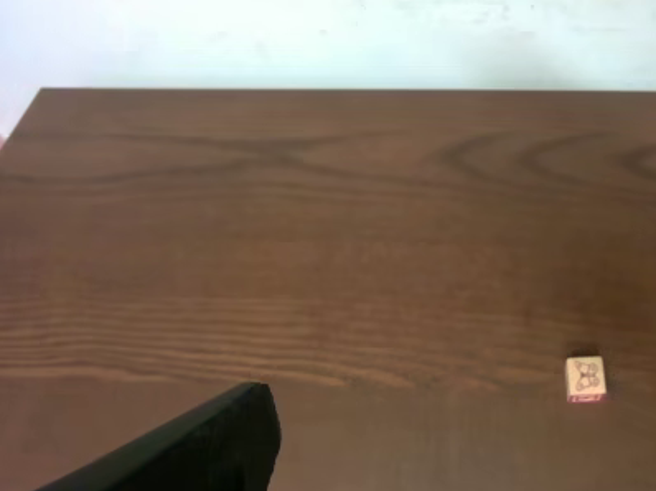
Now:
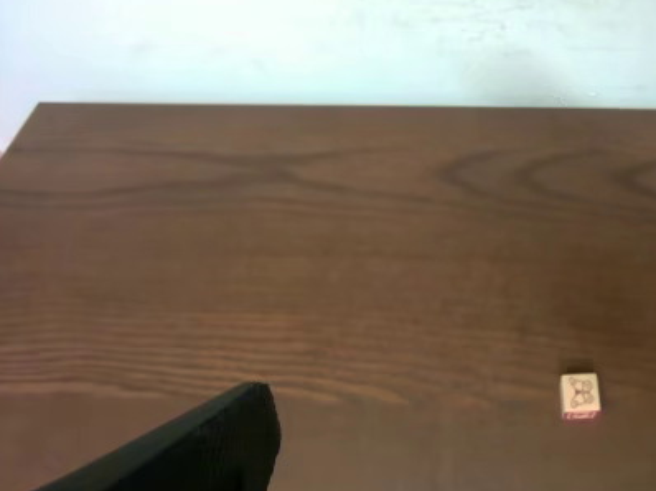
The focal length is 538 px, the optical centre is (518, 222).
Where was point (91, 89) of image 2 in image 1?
[92, 75]
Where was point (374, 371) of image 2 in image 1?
[380, 355]
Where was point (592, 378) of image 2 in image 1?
[597, 361]
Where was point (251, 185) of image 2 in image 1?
[254, 170]
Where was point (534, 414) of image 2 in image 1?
[540, 396]
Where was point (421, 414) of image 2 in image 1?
[426, 397]
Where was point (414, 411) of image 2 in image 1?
[420, 394]
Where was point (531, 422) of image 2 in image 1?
[536, 405]
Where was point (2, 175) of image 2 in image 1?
[5, 161]
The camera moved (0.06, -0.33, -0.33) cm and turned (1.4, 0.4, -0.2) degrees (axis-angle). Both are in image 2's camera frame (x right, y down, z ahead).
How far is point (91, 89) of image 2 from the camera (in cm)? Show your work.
Match in image 1: (92, 75)
Lens distortion: too large to triangulate
Depth by eye ≈ 70.1 cm
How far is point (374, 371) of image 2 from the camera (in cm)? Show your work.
Match in image 1: (380, 355)
Lens distortion: small
Corrected for the turn = (380, 355) rotated by (-1.4, -0.4, 0.2) degrees = (375, 369)
Parallax in y = 369 − 371 = -2 px, too small to triangulate
Depth by eye ≈ 48.2 cm
